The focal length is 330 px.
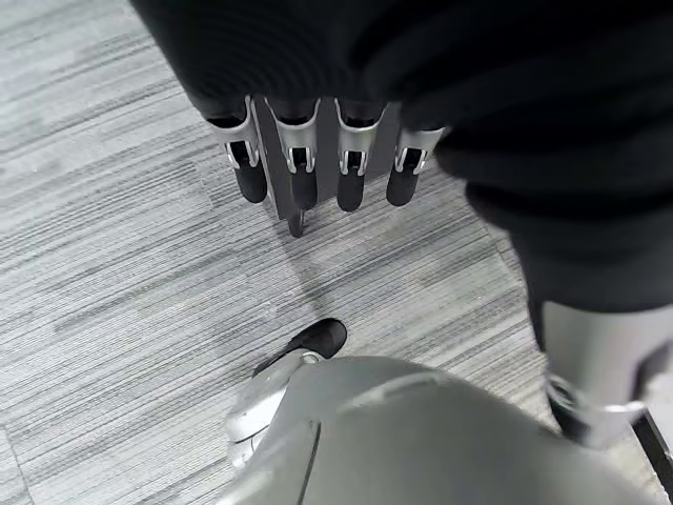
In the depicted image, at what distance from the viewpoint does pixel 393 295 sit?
643 mm

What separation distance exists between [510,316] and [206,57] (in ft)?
2.379

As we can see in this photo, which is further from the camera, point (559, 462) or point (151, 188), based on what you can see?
point (151, 188)

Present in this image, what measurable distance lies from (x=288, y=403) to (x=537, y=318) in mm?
96

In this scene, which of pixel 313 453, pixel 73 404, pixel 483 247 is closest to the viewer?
pixel 313 453

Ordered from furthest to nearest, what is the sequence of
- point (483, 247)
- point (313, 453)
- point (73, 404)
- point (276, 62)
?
point (483, 247) → point (73, 404) → point (313, 453) → point (276, 62)

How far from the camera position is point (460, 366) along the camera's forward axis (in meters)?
0.638

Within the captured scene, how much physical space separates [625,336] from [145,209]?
0.684m

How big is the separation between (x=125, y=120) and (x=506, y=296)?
82.7 cm

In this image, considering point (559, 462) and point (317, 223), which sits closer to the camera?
point (559, 462)

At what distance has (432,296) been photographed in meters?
0.655

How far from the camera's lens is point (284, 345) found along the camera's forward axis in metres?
0.589

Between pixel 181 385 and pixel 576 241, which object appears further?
pixel 181 385

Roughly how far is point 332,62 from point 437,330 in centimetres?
63.4

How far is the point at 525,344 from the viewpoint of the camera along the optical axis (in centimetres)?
66.6

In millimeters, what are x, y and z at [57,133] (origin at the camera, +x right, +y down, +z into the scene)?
(-529, -257, 603)

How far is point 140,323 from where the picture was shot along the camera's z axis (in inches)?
22.23

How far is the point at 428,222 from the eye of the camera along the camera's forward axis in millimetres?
682

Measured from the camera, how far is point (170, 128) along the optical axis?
633 mm

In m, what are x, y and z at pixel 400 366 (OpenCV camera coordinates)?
(0.022, 0.037, 0.129)

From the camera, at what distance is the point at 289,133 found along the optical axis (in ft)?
0.462

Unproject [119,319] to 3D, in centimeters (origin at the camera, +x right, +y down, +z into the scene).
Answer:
(-38.3, 8.2, 56.2)
